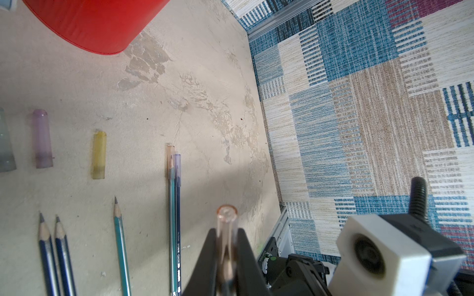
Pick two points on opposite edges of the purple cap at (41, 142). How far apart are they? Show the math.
Physical size ≈ 4.9 cm
Endpoints: (37, 109), (44, 167)
Size in the image = √((44 - 37)² + (167 - 109)²) = 58 px
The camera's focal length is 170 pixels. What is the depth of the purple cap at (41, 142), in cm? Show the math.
Depth = focal length × physical size / size in the image = 170 × 4.9 / 58 = 14.4 cm
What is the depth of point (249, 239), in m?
0.410
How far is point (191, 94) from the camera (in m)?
0.329
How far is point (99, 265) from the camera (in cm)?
16.2
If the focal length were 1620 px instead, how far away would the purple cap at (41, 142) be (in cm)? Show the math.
Depth = focal length × physical size / size in the image = 1620 × 4.9 / 58 = 136.9 cm
